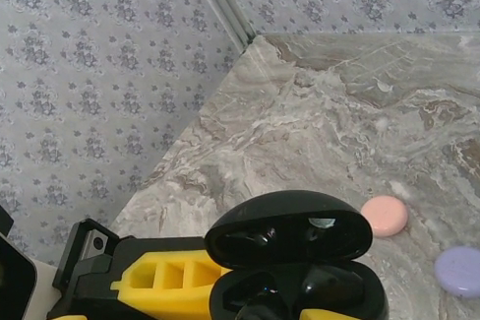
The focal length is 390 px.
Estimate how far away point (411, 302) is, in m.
0.382
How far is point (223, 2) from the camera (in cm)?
81.2
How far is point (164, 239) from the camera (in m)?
0.150
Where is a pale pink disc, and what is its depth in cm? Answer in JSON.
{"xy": [385, 216], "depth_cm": 42.9}
